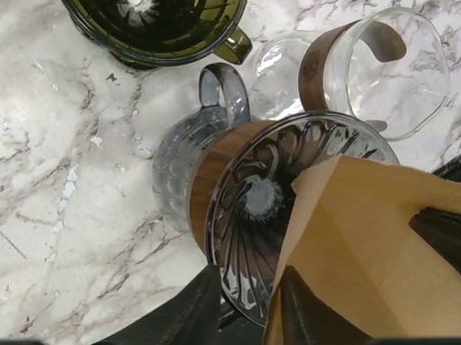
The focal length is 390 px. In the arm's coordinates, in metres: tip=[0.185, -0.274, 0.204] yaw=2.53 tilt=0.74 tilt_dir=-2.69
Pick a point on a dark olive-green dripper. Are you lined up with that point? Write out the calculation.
Dark olive-green dripper: pixel (150, 14)
Spot straight below the gripper: (221, 246)
Gap right in the picture ≈ -0.004 m
Gap up in the picture ≈ 0.133 m
Picture right, in the arm's axes = (cos(yaw), sin(yaw)) = (cos(2.53), sin(2.53)) = (-0.819, 0.574)
Picture up, in the arm's axes = (-sin(yaw), cos(yaw)) = (-0.574, -0.819)
Move = gap right × picture right + gap up × picture up = -0.004 × (-0.819, 0.574) + 0.133 × (-0.574, -0.819) = (-0.073, -0.111) m
Target = tip + move = (0.185, -0.274) + (-0.073, -0.111) = (0.112, -0.385) m
Length of the move = √((-0.073)² + (-0.111)²) = 0.133 m
Lined up (within 0.02 m)? 0.133 ≥ 0.02, so no
